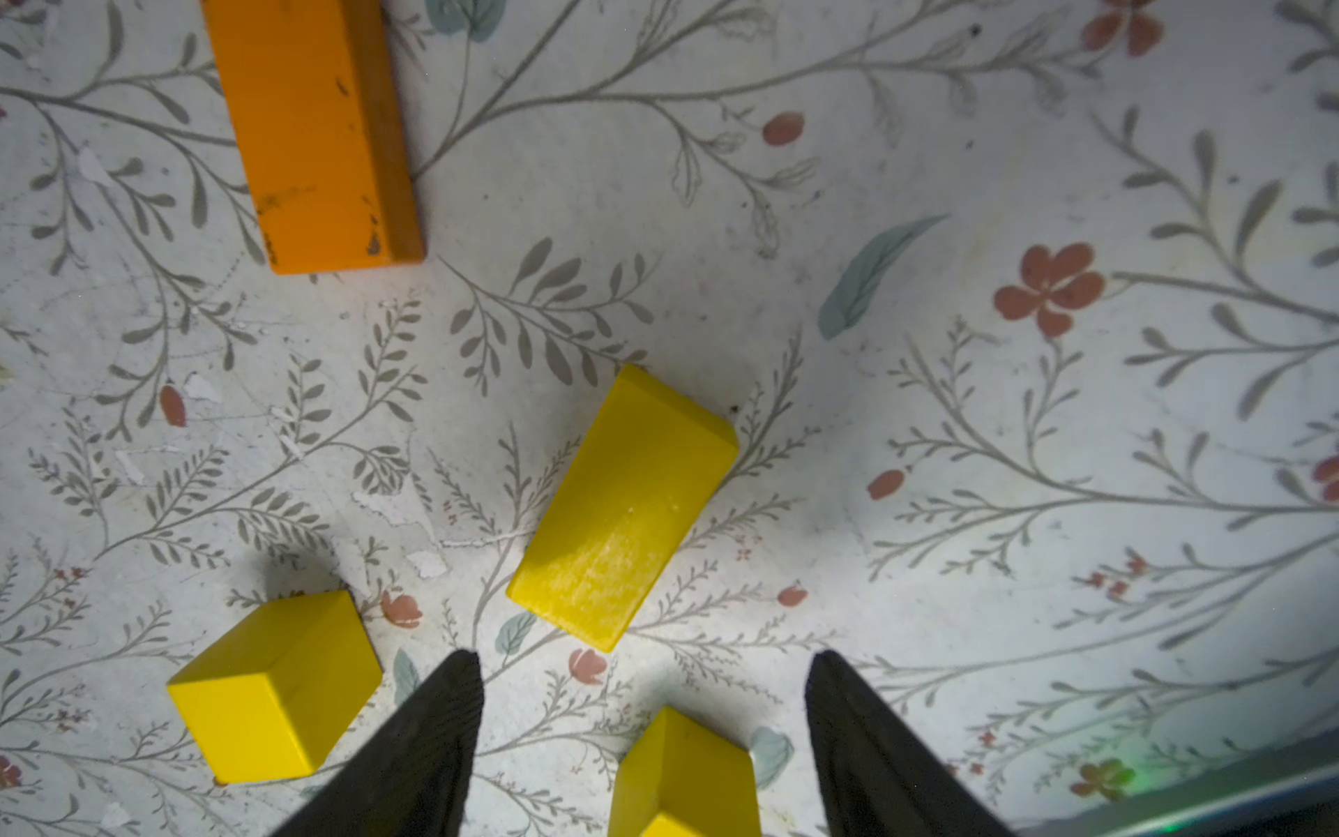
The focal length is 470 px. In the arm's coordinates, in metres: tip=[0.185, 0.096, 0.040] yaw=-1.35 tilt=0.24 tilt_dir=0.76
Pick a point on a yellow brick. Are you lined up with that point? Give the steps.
Yellow brick: pixel (623, 508)
Where the gripper would land: (650, 612)
Offset right in the image ~ -0.006 m
Offset up in the image ~ 0.025 m
Image right, in the arm's axes = (cos(yaw), sin(yaw)) = (cos(-1.35), sin(-1.35)) = (0.219, -0.976)
Image up, in the arm's axes = (-sin(yaw), cos(yaw)) = (0.976, 0.219)
Move = offset right * image right + offset up * image up = -0.006 * (0.219, -0.976) + 0.025 * (0.976, 0.219) = (0.023, 0.011) m
Target = tip + move = (0.185, 0.096) + (0.023, 0.011) = (0.208, 0.107) m
Distance to move = sqrt(0.023**2 + 0.011**2) = 0.025 m
Lined up (within 0.02 m)? 0.025 >= 0.02, so no
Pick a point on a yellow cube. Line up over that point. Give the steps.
Yellow cube: pixel (685, 775)
Where the gripper would land: (650, 612)
Offset right in the image ~ 0.010 m
Offset up in the image ~ -0.044 m
Image right, in the arm's axes = (cos(yaw), sin(yaw)) = (cos(-1.35), sin(-1.35)) = (0.219, -0.976)
Image up, in the arm's axes = (-sin(yaw), cos(yaw)) = (0.976, 0.219)
Move = offset right * image right + offset up * image up = 0.010 * (0.219, -0.976) + (-0.044) * (0.976, 0.219) = (-0.041, -0.019) m
Target = tip + move = (0.185, 0.096) + (-0.041, -0.019) = (0.144, 0.077) m
Distance to move = sqrt((-0.041)**2 + (-0.019)**2) = 0.045 m
Lined up already (within 0.02 m)? 0.045 >= 0.02, so no
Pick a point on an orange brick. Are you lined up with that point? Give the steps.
Orange brick: pixel (312, 130)
Where the gripper would land: (650, 612)
Offset right in the image ~ -0.066 m
Offset up in the image ~ 0.098 m
Image right, in the arm's axes = (cos(yaw), sin(yaw)) = (cos(-1.35), sin(-1.35)) = (0.219, -0.976)
Image up, in the arm's axes = (-sin(yaw), cos(yaw)) = (0.976, 0.219)
Move = offset right * image right + offset up * image up = -0.066 * (0.219, -0.976) + 0.098 * (0.976, 0.219) = (0.081, 0.086) m
Target = tip + move = (0.185, 0.096) + (0.081, 0.086) = (0.266, 0.182) m
Distance to move = sqrt(0.081**2 + 0.086**2) = 0.118 m
Lined up (within 0.02 m)? 0.118 >= 0.02, so no
